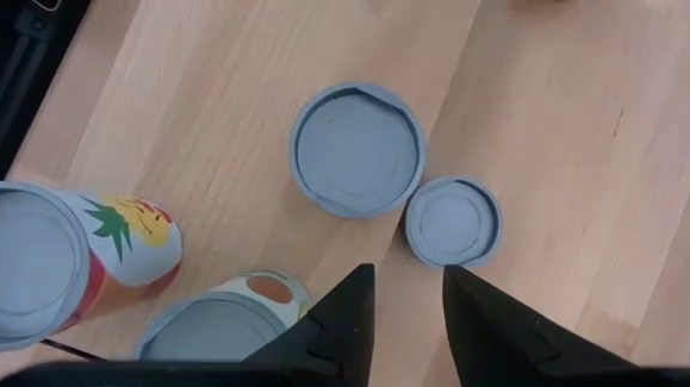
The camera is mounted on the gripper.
In the gripper's own coordinates, how far up or down is the wide blue-topped can at column 355, row 149 from its approach axis?
1.9 cm up.
depth from camera for the small can at column 453, row 223
A: 26.2 cm B: 14.6 cm C: 84.7 cm D: 47.1 cm
A
Euclidean distance, fingertips → the pineapple-labelled can at column 63, row 262?
A: 7.5 cm B: 45.3 cm C: 24.9 cm D: 13.7 cm
D
